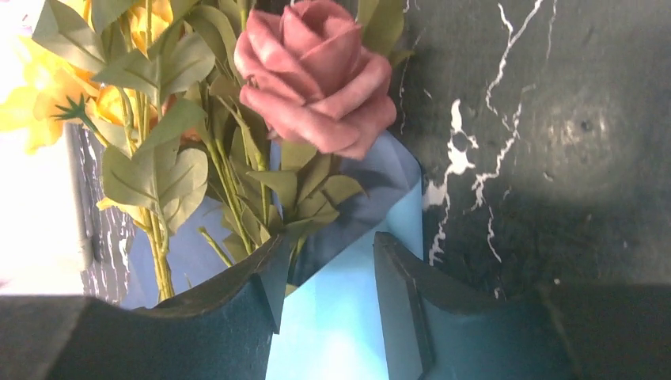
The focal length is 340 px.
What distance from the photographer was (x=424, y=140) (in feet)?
0.439

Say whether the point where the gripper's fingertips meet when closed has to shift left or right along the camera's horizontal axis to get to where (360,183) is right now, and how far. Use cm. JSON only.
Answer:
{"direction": "right", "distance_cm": 1.8}

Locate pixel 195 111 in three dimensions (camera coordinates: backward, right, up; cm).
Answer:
(-16.4, -6.8, 3.9)

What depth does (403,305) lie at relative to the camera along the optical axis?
3.71 inches

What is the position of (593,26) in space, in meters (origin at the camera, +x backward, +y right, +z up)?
(-0.095, 0.072, 0.047)

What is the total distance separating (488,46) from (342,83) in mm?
52

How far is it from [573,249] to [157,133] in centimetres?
17.3

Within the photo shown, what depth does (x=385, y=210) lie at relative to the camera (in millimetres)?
143

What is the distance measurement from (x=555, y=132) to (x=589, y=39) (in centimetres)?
2.6

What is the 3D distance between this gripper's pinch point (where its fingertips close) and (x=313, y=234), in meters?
0.016

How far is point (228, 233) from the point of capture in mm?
238

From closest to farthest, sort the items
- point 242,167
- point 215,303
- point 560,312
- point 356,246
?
point 560,312 < point 215,303 < point 356,246 < point 242,167

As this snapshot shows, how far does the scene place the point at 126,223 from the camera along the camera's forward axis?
0.388 meters

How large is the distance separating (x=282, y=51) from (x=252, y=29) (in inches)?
0.55

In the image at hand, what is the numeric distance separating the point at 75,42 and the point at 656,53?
8.66 inches

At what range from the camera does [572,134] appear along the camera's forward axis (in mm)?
102

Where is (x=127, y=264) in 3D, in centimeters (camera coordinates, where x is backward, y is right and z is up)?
(-40.8, -25.0, -8.6)

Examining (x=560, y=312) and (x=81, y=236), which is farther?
(x=81, y=236)

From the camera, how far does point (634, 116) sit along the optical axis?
0.092m

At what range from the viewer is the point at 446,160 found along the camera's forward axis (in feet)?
0.423

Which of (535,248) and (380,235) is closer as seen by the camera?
(535,248)

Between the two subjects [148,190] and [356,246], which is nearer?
[356,246]

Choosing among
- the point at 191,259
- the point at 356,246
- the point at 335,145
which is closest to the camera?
the point at 335,145

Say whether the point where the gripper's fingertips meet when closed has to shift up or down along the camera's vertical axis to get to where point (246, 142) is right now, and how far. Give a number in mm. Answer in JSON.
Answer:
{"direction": "up", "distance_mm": 42}

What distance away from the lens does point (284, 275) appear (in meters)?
0.142

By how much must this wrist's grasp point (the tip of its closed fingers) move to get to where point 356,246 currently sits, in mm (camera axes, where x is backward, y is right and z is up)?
(-5, 17, -6)
